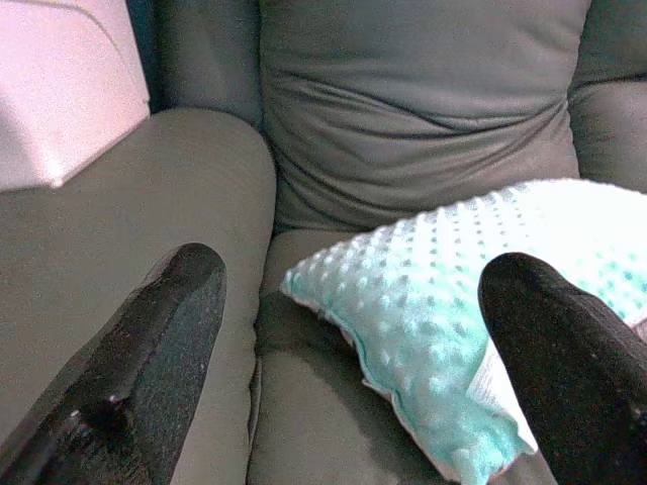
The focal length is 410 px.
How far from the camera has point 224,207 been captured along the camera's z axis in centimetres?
41.6

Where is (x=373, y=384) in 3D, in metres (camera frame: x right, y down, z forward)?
(0.031, 0.105, 0.292)

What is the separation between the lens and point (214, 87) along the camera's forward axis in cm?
63.7

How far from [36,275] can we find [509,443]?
31.0 cm

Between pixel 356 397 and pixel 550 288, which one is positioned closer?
pixel 550 288

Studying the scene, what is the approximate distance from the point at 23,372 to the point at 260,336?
8.46 inches

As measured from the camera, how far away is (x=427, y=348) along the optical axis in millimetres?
275

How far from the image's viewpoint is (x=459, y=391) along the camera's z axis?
0.834 feet

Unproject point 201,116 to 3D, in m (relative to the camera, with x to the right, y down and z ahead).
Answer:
(-0.193, -0.183, 0.599)

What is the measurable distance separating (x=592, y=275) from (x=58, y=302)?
1.324 ft

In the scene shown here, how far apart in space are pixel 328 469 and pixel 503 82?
1.883 ft

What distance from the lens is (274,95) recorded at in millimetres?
620

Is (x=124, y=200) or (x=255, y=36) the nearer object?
(x=124, y=200)

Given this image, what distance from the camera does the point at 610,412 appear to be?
0.06 m

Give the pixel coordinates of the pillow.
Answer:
[472, 304]

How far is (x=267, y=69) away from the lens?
24.35 inches

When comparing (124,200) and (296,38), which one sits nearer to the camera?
(124,200)

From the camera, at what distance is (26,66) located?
1.007ft
